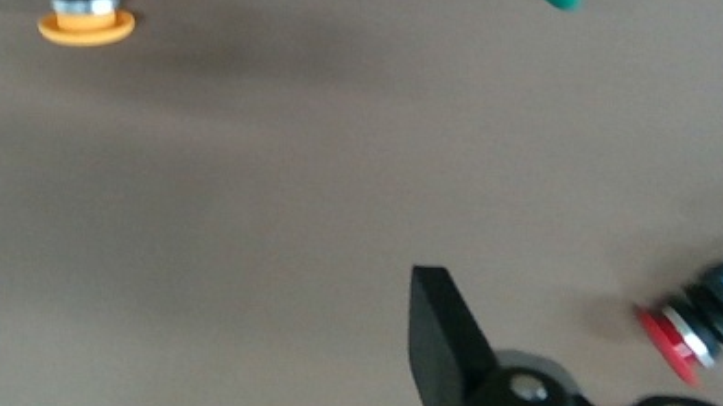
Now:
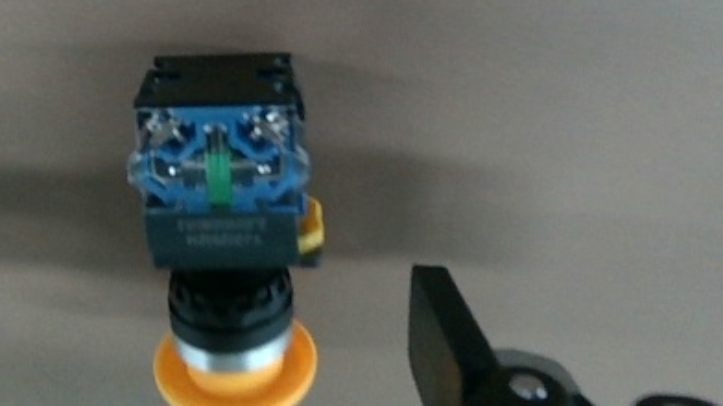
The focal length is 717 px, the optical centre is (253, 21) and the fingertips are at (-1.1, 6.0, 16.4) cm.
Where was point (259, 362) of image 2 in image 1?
[98, 10]
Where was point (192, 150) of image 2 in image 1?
out of view
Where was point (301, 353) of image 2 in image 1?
[125, 14]
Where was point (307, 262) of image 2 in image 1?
out of view
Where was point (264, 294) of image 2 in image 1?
out of view
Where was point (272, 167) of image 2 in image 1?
out of view
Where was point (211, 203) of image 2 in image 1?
out of view
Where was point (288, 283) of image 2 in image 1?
out of view
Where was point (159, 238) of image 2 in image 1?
out of view
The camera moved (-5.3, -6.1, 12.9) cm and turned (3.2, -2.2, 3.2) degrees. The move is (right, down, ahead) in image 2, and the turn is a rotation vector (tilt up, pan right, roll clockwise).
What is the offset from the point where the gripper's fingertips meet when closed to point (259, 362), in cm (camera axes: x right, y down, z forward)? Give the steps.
Same point in image 1: (98, 10)
Lens distortion: small
With the camera's turn undone = (98, 10) rotated by (-3.2, 2.2, -3.2) degrees = (127, 58)
Shift in y = 58 − 362 = -304 px
Pixels from centre = 58 − 21 = 37 px
Depth = (focal length × move down − pixels from centre × move ahead) / shift = (717 × (-6.1) − 37 × 12.9) / (-304) = (-4373.7 − 477.3) / (-304) = -4851 / (-304) = 16.0 cm
Right of the camera = (x − centre x) × depth / focal length = (259 − 253) × 16.0 / 717 = 0.1 cm
Down from the camera = (y − centre y) × depth / focal length = (362 − 21) × 16.0 / 717 = 7.6 cm
From the fingertips = (right, down, depth) − fingertips = (0.1, 7.6, 16.0) − (-1.1, 6.0, 16.4) = (1.2, 1.6, -0.4) cm
Between the fingers? maybe
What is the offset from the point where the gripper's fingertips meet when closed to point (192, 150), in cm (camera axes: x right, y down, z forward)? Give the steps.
Same point in image 1: out of view, so can't triangulate
Depth by eye ≈ 14.5 cm
Right of the camera = (x − centre x) × depth / focal length = (192 − 253) × 14.5 / 717 = -1.2 cm
Down from the camera = (y − centre y) × depth / focal length = (150 − 21) × 14.5 / 717 = 2.6 cm
From the fingertips = (right, down, depth) − fingertips = (-1.2, 2.6, 14.5) − (-1.1, 6.0, 16.4) = (-0.1, -3.4, -1.9) cm
Between the fingers? no
